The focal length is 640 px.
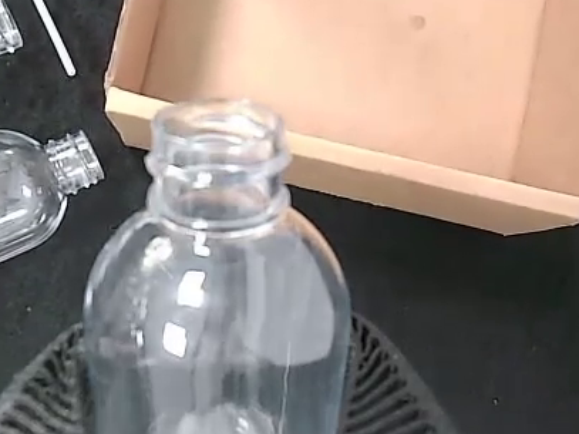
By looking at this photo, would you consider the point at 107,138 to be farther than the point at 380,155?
Yes

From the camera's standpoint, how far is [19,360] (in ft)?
0.750

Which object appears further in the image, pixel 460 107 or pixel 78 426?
pixel 460 107

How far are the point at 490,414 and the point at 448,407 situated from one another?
16 millimetres

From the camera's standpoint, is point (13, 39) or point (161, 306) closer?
point (161, 306)

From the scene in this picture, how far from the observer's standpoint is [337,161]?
19.7cm

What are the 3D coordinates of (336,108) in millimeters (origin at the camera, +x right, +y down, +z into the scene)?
(18, -41, 252)

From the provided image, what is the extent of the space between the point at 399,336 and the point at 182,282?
0.531ft

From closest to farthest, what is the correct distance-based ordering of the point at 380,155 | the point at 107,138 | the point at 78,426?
1. the point at 78,426
2. the point at 380,155
3. the point at 107,138

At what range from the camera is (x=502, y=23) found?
0.869 feet

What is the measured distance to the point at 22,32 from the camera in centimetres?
24.1

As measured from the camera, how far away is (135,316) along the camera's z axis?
4.13 inches

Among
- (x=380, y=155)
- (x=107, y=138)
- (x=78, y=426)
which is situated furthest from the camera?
(x=107, y=138)

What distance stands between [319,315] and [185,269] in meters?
0.024

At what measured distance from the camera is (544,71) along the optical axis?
0.255 meters

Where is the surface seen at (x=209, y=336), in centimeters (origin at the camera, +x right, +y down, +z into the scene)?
(-1.3, 1.9, 10.3)

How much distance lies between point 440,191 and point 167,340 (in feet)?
0.422

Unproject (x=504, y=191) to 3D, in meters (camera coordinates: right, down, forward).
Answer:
(0.066, -0.008, 0.207)

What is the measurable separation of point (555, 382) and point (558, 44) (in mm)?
128

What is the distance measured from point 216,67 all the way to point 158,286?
0.159 metres

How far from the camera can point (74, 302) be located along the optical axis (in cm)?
23.4

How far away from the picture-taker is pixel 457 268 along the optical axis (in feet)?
0.839

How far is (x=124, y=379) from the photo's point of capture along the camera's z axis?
0.343 feet
